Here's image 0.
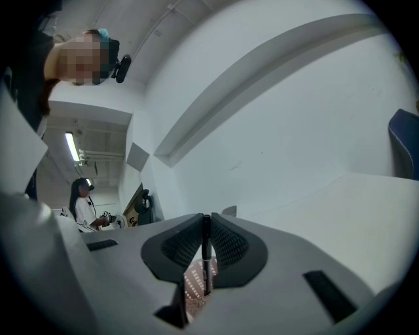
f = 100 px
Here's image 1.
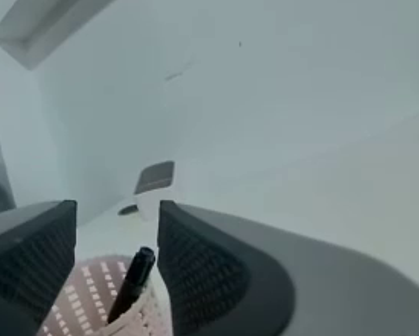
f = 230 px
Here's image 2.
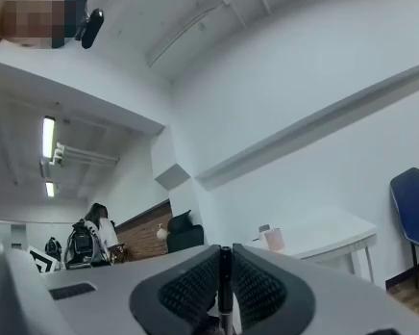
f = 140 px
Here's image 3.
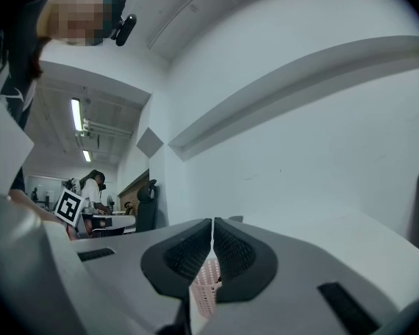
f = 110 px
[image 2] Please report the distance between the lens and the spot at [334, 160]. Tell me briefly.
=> 89.0 cm from the camera.
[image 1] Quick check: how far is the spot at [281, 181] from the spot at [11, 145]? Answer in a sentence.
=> That's roughly 82.6 cm.
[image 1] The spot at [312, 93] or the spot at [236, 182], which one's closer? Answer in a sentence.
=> That's the spot at [312, 93].
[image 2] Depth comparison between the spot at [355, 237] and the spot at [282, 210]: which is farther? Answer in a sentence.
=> It would be the spot at [282, 210].
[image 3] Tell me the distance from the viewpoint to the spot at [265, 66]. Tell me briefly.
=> Approximately 41.3 cm.
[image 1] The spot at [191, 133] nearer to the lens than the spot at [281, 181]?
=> Nope
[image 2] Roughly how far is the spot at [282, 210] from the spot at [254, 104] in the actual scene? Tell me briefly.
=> Estimated: 97.5 cm.
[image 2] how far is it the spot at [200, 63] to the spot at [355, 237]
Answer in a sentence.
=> It's about 248.7 cm.
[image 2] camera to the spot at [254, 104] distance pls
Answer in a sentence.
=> The spot at [254, 104] sits about 123.7 cm away.
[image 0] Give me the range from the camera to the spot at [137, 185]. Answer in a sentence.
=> Its depth is about 145.7 cm.
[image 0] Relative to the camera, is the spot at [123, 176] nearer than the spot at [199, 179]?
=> Nope
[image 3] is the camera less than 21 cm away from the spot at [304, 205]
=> Nope
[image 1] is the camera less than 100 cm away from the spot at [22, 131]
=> Yep
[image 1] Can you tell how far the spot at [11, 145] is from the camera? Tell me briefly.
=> Close to 61.2 cm.
